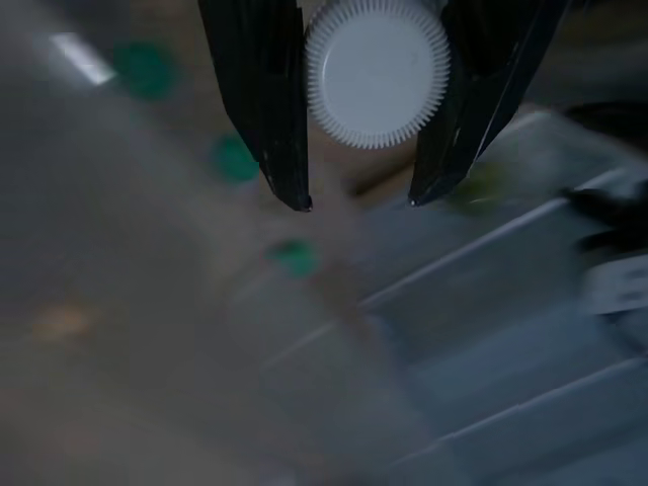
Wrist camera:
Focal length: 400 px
estimated depth of pixel (422,33) - 7.1 cm.
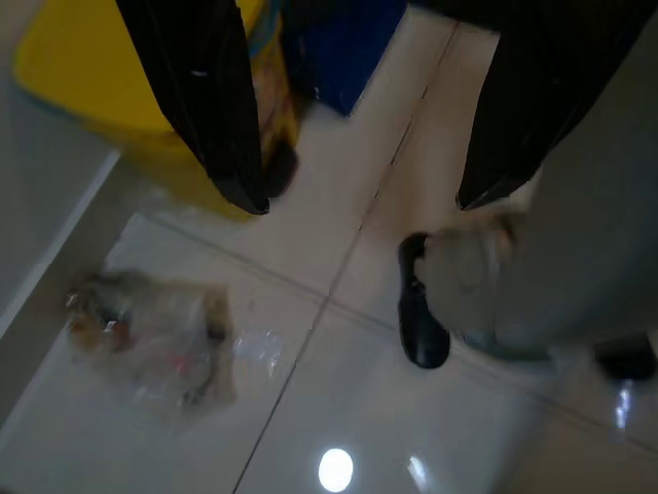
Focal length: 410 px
estimated depth of pixel (279,203) - 65.1 cm.
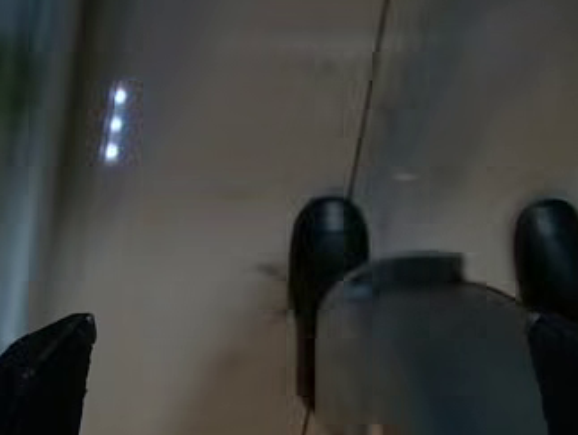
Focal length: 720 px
estimated depth of pixel (278,246) - 64.7 cm.
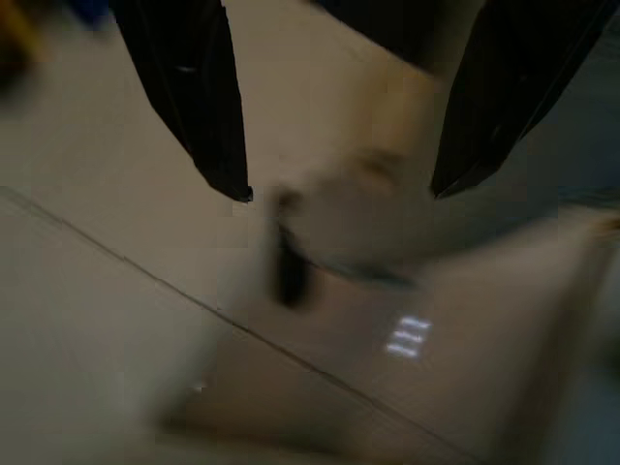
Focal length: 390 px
estimated depth of pixel (125,282) - 57.0 cm.
